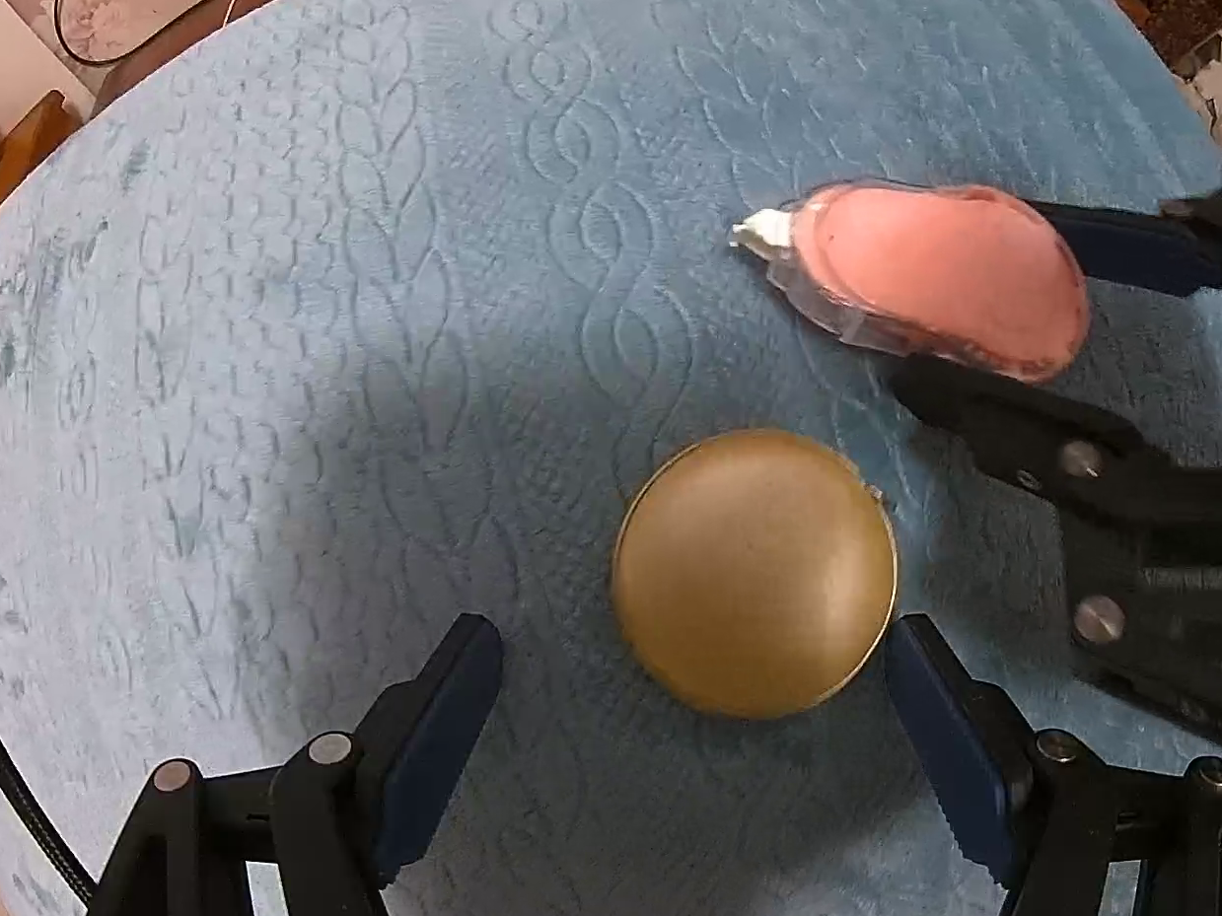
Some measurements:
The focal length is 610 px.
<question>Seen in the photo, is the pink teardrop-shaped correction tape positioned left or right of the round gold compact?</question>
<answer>right</answer>
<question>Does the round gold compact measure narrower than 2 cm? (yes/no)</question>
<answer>no</answer>
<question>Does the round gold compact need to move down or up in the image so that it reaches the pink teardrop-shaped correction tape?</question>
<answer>up</answer>
